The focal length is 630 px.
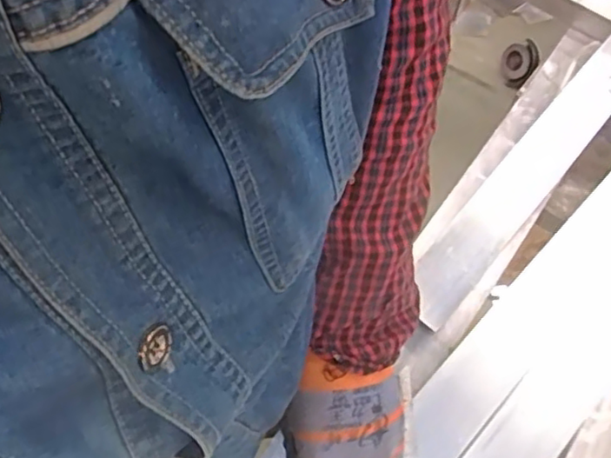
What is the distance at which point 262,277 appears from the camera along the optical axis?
0.293 m

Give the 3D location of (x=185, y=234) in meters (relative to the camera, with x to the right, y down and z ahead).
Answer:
(-0.046, 0.002, 0.246)

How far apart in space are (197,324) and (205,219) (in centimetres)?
4.1

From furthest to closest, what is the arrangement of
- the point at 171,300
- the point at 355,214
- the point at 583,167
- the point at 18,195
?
the point at 583,167 > the point at 355,214 > the point at 171,300 > the point at 18,195

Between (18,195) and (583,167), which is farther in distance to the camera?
(583,167)

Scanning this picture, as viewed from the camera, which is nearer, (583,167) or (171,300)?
(171,300)

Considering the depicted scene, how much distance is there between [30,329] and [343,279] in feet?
0.871

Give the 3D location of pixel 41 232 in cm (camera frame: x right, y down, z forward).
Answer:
(-8.1, 0.1, 19.6)

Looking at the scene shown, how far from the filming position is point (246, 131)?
22.7cm

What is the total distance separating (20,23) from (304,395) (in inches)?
14.66

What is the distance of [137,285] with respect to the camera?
229 mm

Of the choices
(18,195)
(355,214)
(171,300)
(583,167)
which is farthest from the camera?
(583,167)

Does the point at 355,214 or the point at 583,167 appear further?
the point at 583,167

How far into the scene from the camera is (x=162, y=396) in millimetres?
236

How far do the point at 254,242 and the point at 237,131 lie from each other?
62 millimetres

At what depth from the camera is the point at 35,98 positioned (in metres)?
0.171

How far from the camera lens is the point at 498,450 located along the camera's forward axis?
1.952ft

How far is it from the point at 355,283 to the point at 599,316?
1.174 ft

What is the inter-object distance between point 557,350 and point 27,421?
0.576m

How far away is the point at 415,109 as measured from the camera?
1.284ft

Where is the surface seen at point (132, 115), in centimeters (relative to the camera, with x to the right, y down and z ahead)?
(-4.9, -3.3, 17.9)

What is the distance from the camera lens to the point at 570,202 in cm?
101.2

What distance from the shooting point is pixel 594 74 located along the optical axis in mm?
764
